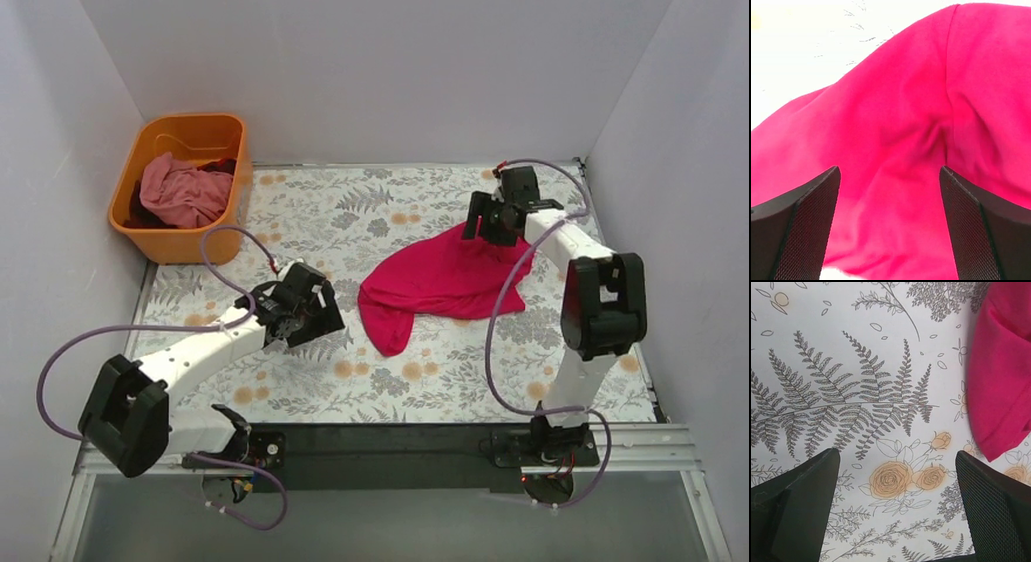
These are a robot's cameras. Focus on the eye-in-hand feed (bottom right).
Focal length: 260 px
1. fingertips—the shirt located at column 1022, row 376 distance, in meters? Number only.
0.132
